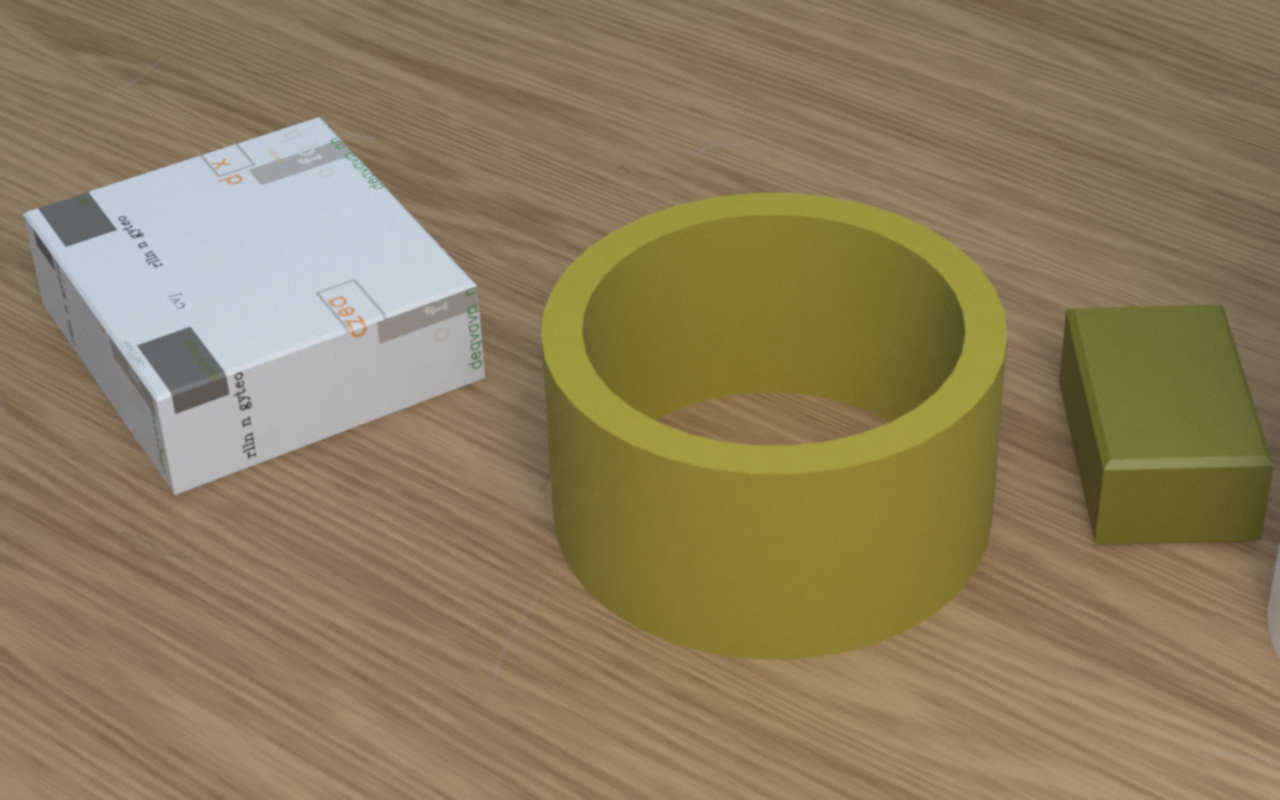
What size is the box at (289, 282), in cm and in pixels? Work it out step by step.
True span: about 8.3 cm
Edges: (82, 360), (425, 231)
Span in pixels = sqrt((425 - 82)^2 + (360 - 231)^2) = 366 px
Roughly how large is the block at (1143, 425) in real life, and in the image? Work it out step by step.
True span: about 4.1 cm
Edges: (1069, 427), (1259, 422)
Span in pixels = sqrt((1259 - 1069)^2 + (427 - 422)^2) = 190 px
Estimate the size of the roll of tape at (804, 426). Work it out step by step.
True span: about 8.9 cm
Edges: (547, 426), (999, 426)
Span in pixels = 999 - 547 = 452 px
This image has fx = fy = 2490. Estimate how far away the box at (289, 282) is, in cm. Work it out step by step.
Distance from the camera = focal length * true span / span in pixels = 2490 * 8.3 / 366 = 56.5 cm
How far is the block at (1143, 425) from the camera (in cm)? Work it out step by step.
Distance from the camera = focal length * true span / span in pixels = 2490 * 4.1 / 190 = 53.7 cm
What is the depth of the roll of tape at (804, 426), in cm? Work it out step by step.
Distance from the camera = focal length * true span / span in pixels = 2490 * 8.9 / 452 = 49.0 cm
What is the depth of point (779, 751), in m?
0.469
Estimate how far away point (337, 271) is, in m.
0.547
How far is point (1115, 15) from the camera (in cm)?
67.7
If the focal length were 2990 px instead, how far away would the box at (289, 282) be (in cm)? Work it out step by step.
Distance from the camera = focal length * true span / span in pixels = 2990 * 8.3 / 366 = 67.8 cm
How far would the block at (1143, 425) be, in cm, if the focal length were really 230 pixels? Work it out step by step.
Distance from the camera = focal length * true span / span in pixels = 230 * 4.1 / 190 = 5.0 cm
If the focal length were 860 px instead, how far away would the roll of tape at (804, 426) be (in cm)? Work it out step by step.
Distance from the camera = focal length * true span / span in pixels = 860 * 8.9 / 452 = 16.9 cm
